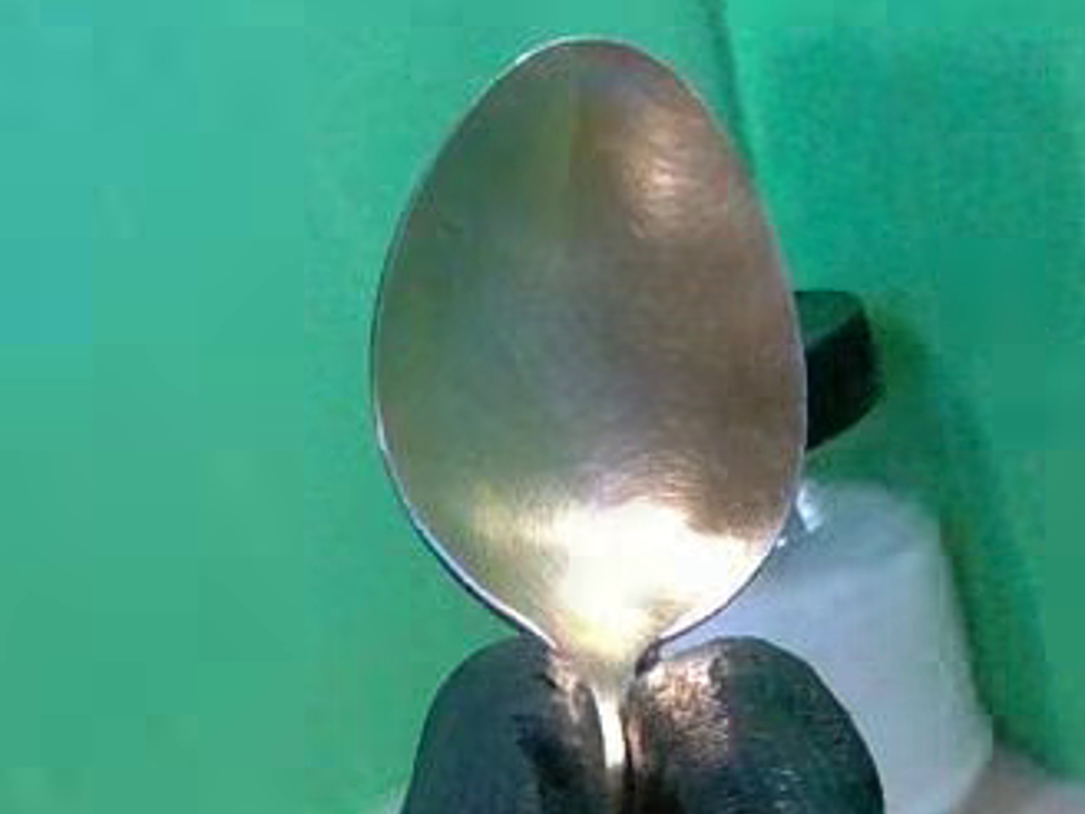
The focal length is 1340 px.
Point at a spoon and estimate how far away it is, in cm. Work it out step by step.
Position in the image: (590, 461)
Edge pixels: (431, 163), (765, 560)
Span in pixels = sqrt((765 - 431)**2 + (560 - 163)**2) = 519 px
Actual span ~ 4.6 cm
Depth = focal length * actual span / span in pixels = 1340 * 4.6 / 519 = 11.9 cm
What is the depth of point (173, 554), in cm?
43.2
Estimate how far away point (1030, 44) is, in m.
0.301
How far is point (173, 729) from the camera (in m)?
0.444
